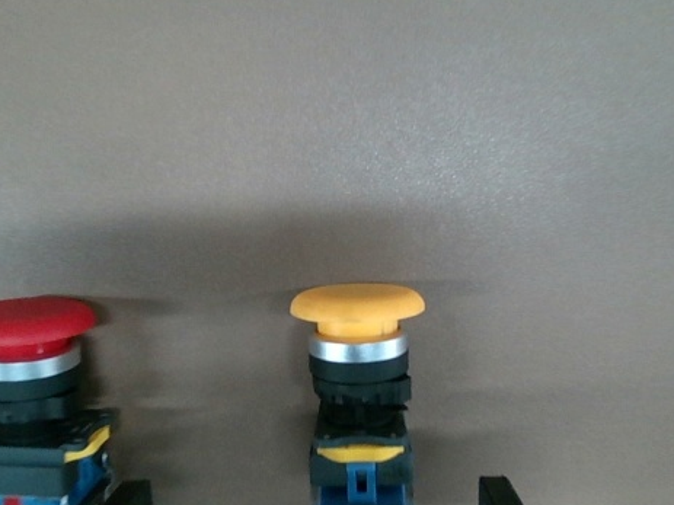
- yellow button pixel: (357, 421)
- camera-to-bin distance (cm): not visible
- viewer distance to the spot at pixel (141, 0) (cm): 17.4
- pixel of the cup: no cup visible
